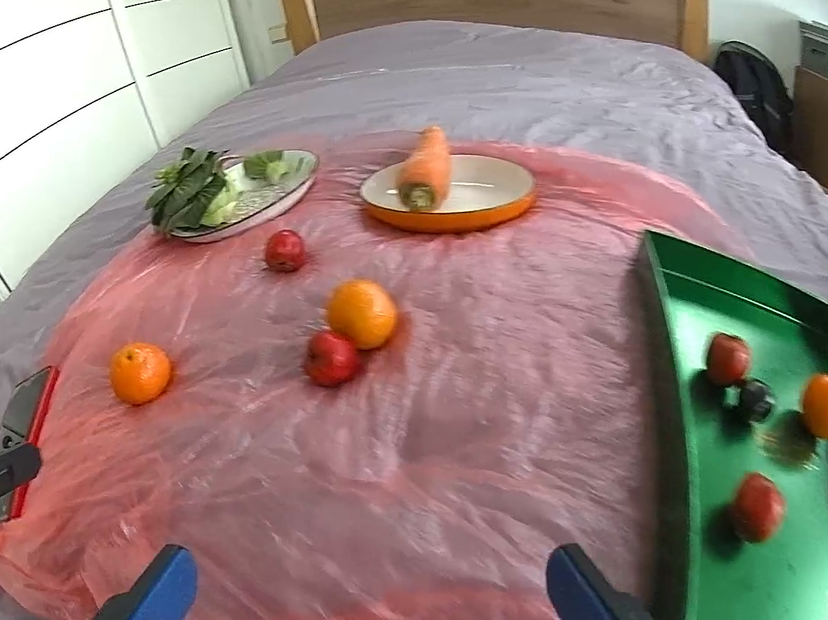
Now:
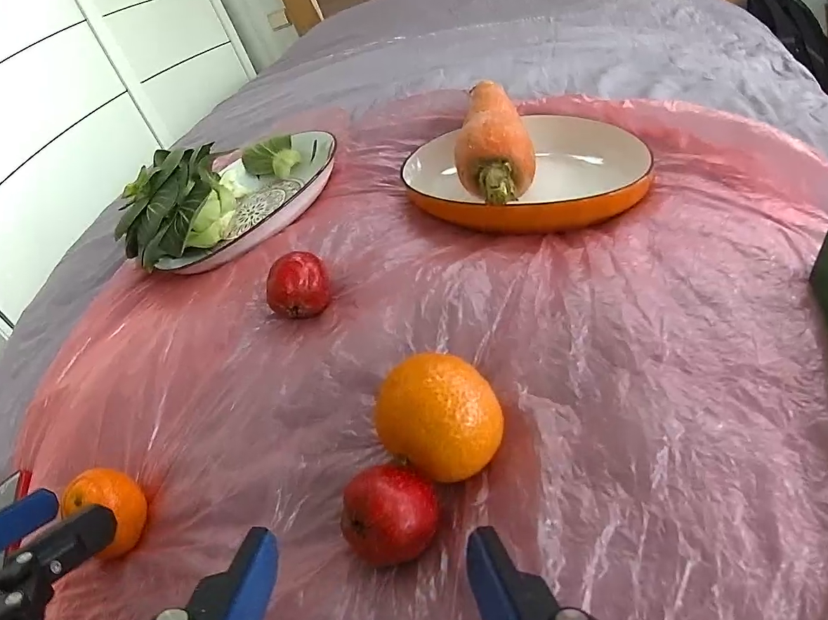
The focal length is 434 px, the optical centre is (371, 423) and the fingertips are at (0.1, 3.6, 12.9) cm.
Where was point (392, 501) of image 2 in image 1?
[331, 342]
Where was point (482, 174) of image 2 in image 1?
[409, 193]
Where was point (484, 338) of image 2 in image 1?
[393, 281]
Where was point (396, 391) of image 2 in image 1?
[338, 293]
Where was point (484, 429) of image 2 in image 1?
[384, 313]
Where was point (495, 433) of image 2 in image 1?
[390, 317]
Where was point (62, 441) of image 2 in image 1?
[98, 340]
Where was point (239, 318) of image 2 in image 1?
[242, 268]
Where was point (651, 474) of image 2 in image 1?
[473, 341]
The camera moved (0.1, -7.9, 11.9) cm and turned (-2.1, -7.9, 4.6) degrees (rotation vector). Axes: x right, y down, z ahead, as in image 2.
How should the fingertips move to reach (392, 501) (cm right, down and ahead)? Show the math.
Same point in image 1: (331, 342)
Lens distortion: small
Corrected for the turn = (331, 342) rotated by (2.1, 7.9, -4.6) degrees = (384, 327)
Shift in y = 327 − 501 = -174 px
Pixels from centre = 327 − 423 = -96 px
Depth = (focal length × move down − pixels from centre × move ahead) ÷ shift = (434 × (-7.9) − (-96) × 11.9) ÷ (-174) = (-3428.6 − (-1142.4)) ÷ (-174) = -2286.2 ÷ (-174) = 13.1 cm
Right of the camera = (x − centre x) × depth ÷ focal length = (392 − 371) × 13.1 ÷ 434 = 0.6 cm
Down from the camera = (y − centre y) × depth ÷ focal length = (501 − 423) × 13.1 ÷ 434 = 2.4 cm
From the fingertips = (right, down, depth) − fingertips = (0.6, 2.4, 13.1) − (0.1, 3.6, 12.9) = (0.5, -1.2, 0.2) cm
If I closed now, would that point be between the fingertips? maybe
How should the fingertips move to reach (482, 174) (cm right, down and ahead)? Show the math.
Same point in image 1: (409, 193)
Lens distortion: too large to triangulate
Estimated depth ≈ 20.2 cm
Right of the camera ≈ 6.1 cm
Down from the camera ≈ -13.5 cm
From the fingertips = (right, down, depth) − fingertips = (6.1, -13.5, 20.2) − (0.1, 3.6, 12.9) = (6.0, -17.1, 7.3) cm
If I closed now, would that point be between the fingertips? no
